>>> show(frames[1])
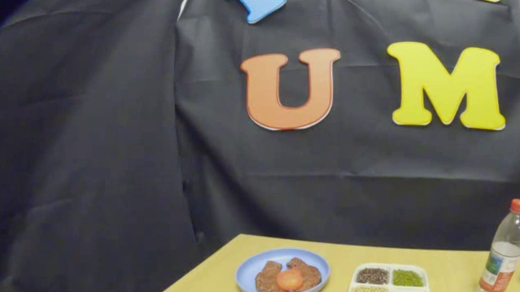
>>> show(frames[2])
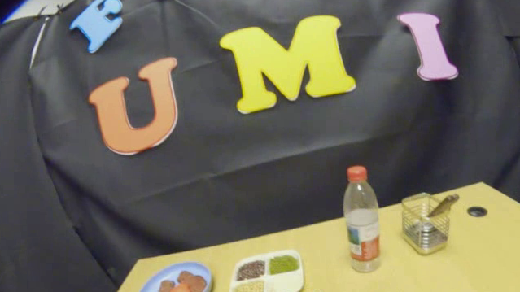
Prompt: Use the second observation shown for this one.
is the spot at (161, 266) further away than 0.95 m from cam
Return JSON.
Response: {"estimate": false}

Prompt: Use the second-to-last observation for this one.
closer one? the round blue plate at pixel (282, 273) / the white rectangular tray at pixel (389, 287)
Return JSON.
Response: {"estimate": "white rectangular tray"}

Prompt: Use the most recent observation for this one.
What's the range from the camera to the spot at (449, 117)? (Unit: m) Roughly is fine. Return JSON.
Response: {"estimate_m": 0.71}

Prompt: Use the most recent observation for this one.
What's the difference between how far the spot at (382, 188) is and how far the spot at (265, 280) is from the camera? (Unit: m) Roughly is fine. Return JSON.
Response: {"estimate_m": 0.30}

